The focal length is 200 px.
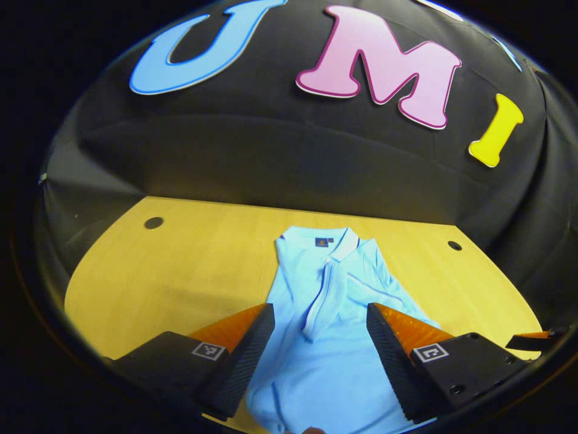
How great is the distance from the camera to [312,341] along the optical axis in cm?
19.1

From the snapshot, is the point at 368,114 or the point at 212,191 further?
the point at 212,191

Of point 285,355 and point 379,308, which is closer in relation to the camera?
point 379,308

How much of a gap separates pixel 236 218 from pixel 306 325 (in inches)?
12.02

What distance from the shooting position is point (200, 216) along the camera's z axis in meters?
0.427

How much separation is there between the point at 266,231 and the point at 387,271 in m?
0.252

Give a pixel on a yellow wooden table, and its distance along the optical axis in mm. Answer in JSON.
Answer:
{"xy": [191, 271], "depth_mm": 282}

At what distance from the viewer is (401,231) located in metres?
0.448

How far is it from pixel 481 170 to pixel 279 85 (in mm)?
614

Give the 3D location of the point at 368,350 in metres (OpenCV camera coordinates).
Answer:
(0.087, 0.189, 0.172)

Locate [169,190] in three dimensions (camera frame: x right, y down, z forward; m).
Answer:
(-0.336, -0.081, 0.461)

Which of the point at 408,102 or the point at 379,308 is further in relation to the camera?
the point at 408,102

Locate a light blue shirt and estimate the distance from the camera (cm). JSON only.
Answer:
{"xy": [324, 337], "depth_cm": 19.5}

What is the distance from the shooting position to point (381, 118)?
0.305 metres

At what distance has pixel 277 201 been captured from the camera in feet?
1.586

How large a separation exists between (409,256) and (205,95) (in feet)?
1.829

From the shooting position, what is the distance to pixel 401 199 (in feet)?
1.495

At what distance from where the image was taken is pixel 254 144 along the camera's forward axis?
362 mm

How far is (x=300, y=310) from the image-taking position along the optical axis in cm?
23.2

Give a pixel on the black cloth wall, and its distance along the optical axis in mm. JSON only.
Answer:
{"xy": [300, 163], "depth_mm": 397}
